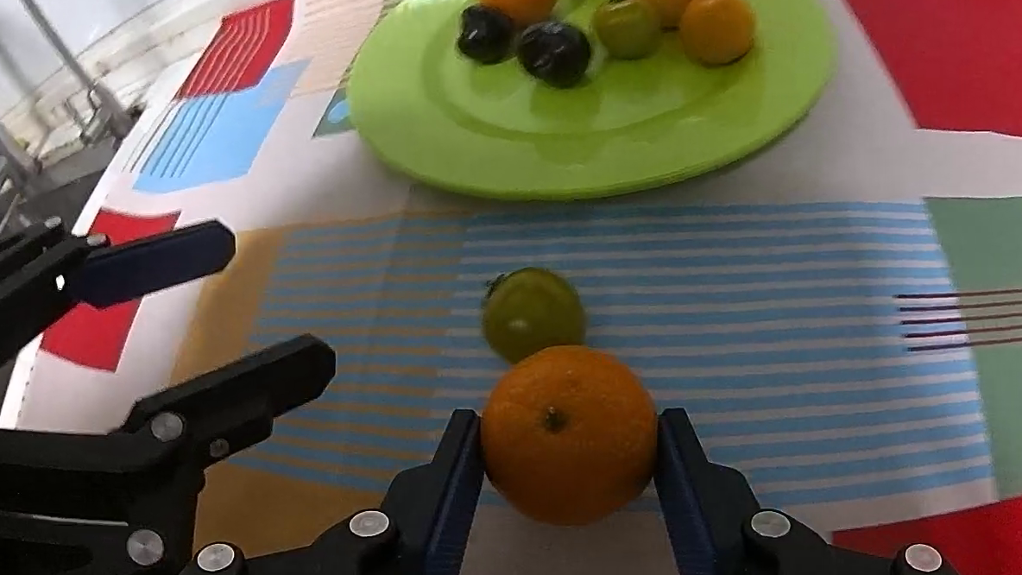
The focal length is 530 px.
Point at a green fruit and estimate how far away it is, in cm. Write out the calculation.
Position in the image: (533, 313)
Opposite edges: (481, 327), (579, 298)
Span in pixels = √((579 − 481)² + (327 − 298)²) = 102 px
Physical span ≈ 2.9 cm
Depth = focal length × physical span / span in pixels = 530 × 2.9 / 102 = 15.1 cm
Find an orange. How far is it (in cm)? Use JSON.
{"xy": [570, 434], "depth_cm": 9.5}
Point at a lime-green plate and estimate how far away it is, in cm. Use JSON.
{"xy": [785, 76], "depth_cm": 18.2}
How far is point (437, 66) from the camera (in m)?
0.23
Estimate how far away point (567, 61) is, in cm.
19.7
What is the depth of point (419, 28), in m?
0.25
